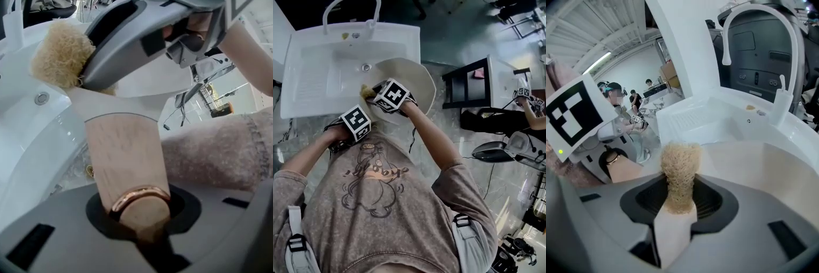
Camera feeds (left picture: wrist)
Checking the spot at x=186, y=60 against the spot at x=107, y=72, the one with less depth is the spot at x=107, y=72.
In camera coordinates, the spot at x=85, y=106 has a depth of 62mm.
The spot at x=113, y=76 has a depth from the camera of 60mm.
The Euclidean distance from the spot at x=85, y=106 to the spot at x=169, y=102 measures 1964mm.
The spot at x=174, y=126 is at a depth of 1654mm.
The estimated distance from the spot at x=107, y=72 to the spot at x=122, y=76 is 14mm.
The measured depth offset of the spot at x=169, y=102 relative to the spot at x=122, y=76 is 1675mm.
